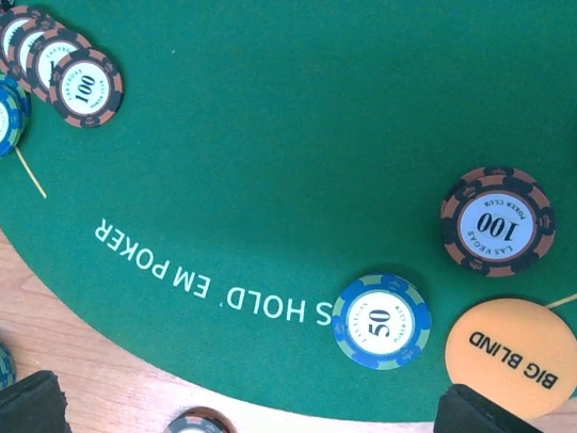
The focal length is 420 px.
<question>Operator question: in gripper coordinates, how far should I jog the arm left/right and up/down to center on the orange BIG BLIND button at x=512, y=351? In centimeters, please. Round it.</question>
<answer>Right by 10 centimeters / down by 4 centimeters</answer>
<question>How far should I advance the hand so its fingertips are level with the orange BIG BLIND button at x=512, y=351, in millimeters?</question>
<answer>Approximately 64 millimeters</answer>
